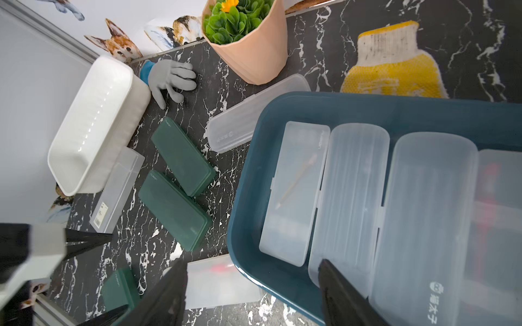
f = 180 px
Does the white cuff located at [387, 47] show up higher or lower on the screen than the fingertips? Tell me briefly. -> In the image, the white cuff located at [387, 47] appears higher than the fingertips.
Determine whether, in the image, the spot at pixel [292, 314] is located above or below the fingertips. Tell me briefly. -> The spot at pixel [292, 314] appears below the fingertips in the image.
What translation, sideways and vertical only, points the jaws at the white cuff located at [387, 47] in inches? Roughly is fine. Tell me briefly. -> Correction is 8 in to the right and 5 in up.
